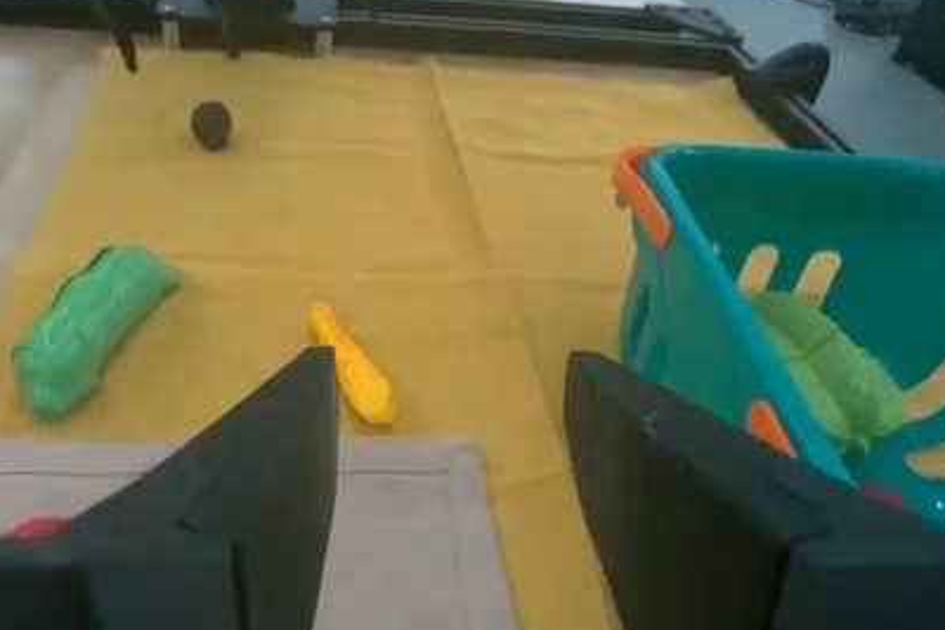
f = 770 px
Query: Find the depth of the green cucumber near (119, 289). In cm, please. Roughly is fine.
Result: 30 cm
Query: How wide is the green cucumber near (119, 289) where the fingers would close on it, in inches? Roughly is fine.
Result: 1 in
